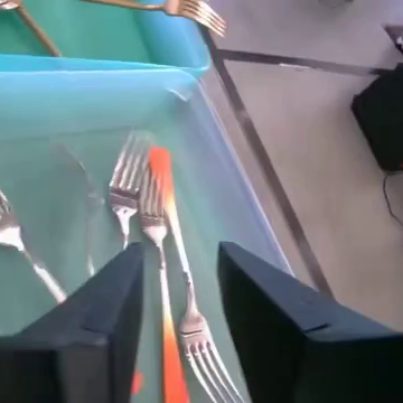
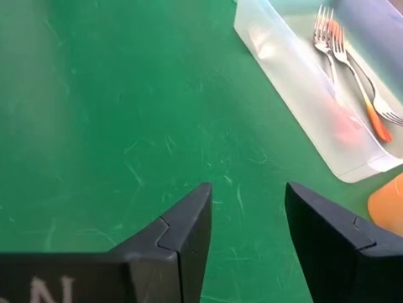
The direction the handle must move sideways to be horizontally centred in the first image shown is right.
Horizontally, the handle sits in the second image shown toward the right.
